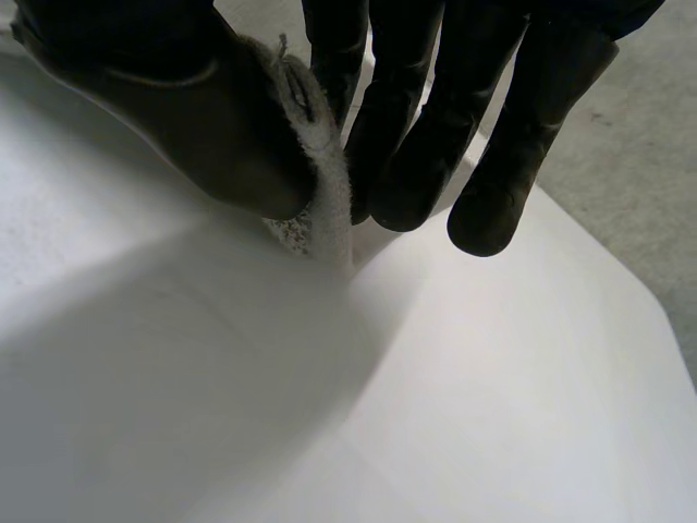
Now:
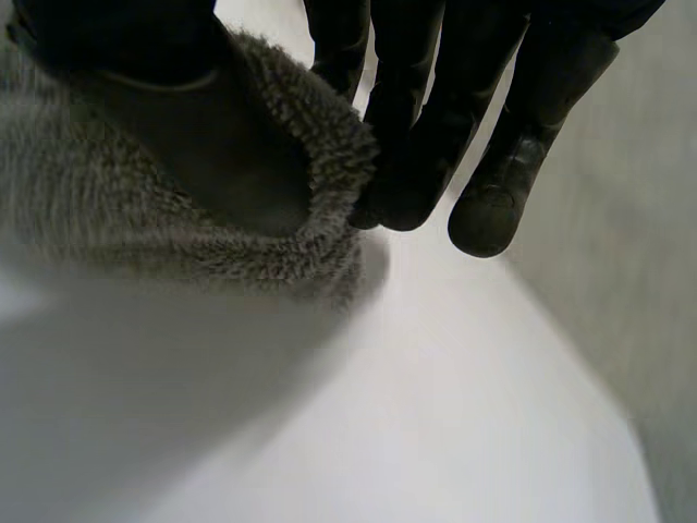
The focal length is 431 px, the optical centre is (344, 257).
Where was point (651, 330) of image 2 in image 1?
[665, 203]
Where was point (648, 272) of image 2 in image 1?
[655, 140]
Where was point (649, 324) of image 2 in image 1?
[662, 197]
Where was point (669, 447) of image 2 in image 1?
[696, 324]
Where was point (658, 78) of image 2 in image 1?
out of view
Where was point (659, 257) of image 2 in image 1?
[666, 120]
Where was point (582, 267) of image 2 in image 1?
[581, 149]
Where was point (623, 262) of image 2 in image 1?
[626, 133]
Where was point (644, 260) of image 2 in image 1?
[649, 127]
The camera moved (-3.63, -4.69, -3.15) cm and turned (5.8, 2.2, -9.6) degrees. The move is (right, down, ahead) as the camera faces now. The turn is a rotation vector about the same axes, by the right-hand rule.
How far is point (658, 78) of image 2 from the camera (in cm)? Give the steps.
Match in image 1: out of view, so can't triangulate
Depth ≈ 52.3 cm
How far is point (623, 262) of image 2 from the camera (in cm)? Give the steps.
Match in image 1: (626, 133)
Lens distortion: small
Without the rotation = (626, 133) rotated by (-5.8, -2.2, 9.6) degrees = (611, 226)
Parallax in y = 226 − 262 = -36 px
Pixels from centre = 226 − 257 = -31 px
Depth = (focal length × move down − pixels from centre × move ahead) / parallax = (431 × (-4.69) − (-31) × (-3.15)) / (-36) = (-2021.39 − 97.65) / (-36) = -2119.04 / (-36) = 58.9 cm
